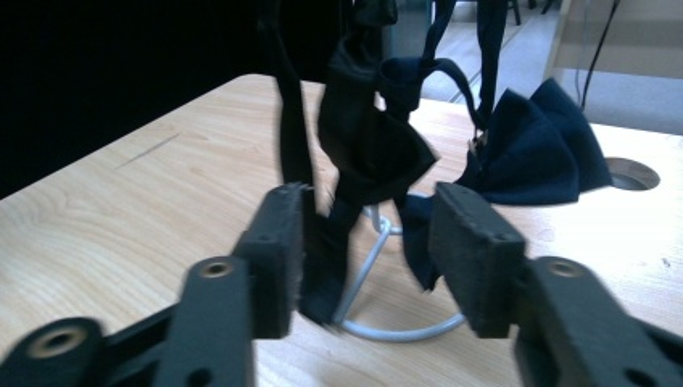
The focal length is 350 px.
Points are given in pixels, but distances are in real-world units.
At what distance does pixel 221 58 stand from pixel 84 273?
1.195 m

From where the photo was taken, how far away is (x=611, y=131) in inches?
13.76

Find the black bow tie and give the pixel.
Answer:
[366,145]

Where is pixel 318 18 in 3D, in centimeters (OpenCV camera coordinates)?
(-8.3, -64.0, 128.0)

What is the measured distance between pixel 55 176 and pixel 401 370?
445 millimetres

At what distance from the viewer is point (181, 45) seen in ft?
3.848

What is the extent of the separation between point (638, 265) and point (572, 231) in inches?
1.66

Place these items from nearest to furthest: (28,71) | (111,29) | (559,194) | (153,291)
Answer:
(559,194), (153,291), (28,71), (111,29)

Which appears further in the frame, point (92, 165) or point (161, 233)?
point (92, 165)

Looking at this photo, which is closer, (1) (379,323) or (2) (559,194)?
(2) (559,194)

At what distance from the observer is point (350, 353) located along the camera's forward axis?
206 mm

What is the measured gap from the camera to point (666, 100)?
5.153 feet

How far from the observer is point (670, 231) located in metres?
0.247

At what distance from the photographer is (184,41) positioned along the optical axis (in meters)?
1.175

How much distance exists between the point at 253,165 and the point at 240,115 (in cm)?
13.6

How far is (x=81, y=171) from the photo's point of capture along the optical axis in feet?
1.351

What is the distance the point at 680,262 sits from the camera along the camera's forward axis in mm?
227

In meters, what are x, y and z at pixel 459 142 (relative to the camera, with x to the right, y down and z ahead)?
(0.124, -0.053, 0.365)
